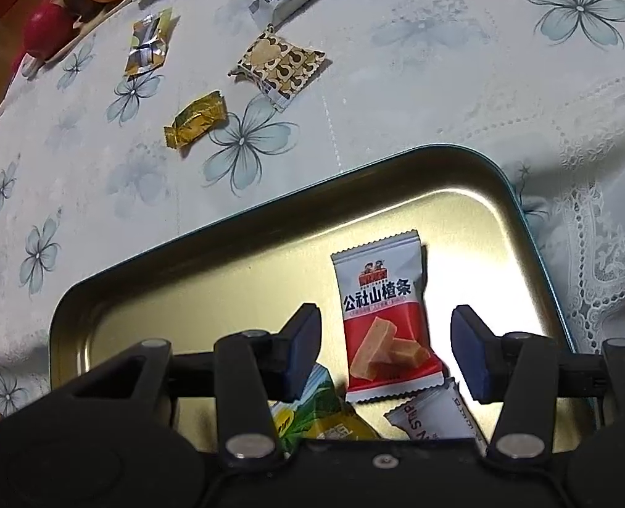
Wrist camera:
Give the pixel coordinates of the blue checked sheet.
This image doesn't seem to have a blue checked sheet in it.
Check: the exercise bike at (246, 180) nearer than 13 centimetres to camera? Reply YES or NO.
I can't tell, because I don't see any exercise bike.
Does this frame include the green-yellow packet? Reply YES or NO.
YES
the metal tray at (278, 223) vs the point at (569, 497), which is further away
The metal tray at (278, 223)
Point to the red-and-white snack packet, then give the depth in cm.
(386, 318), 21.4 centimetres
